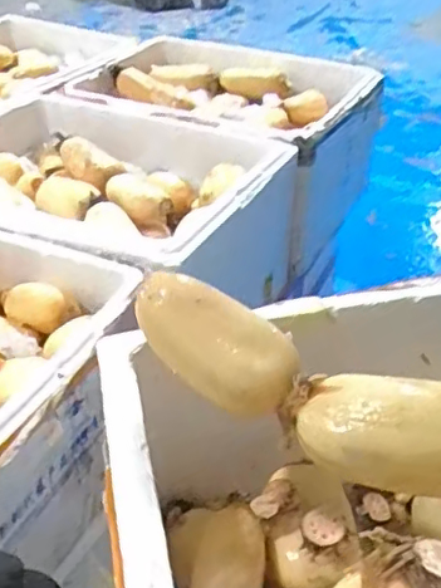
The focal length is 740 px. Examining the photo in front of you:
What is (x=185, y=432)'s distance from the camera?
27.93 inches

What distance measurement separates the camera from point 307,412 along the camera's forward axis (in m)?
0.52

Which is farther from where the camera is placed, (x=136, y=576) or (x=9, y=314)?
(x=9, y=314)

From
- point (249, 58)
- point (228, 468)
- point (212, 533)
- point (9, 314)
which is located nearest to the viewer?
point (212, 533)

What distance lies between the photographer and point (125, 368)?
626 mm

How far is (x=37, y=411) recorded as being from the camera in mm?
827

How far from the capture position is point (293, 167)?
141.9cm

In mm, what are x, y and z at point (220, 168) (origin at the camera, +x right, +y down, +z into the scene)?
(0, -222, 1333)

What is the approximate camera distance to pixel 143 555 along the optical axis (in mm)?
481

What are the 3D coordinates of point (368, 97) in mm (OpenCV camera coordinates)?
(302, -399, 1533)

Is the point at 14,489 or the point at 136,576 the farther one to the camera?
the point at 14,489

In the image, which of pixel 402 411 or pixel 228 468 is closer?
pixel 402 411

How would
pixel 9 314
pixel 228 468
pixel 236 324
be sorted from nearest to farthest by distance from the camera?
1. pixel 236 324
2. pixel 228 468
3. pixel 9 314

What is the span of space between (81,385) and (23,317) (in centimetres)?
25.8

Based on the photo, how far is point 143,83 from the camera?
1.67 m

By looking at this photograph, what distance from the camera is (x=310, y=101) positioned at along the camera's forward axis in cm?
162.5

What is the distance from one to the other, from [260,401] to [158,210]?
733 millimetres

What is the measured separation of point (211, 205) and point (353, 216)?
2.113 ft

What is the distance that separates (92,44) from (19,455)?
1316 millimetres

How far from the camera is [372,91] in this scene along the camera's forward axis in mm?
1567

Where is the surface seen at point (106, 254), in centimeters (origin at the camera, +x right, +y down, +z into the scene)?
(-17.0, -5.8, 110.1)

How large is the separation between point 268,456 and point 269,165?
25.72 inches

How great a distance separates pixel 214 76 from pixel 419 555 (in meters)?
1.56
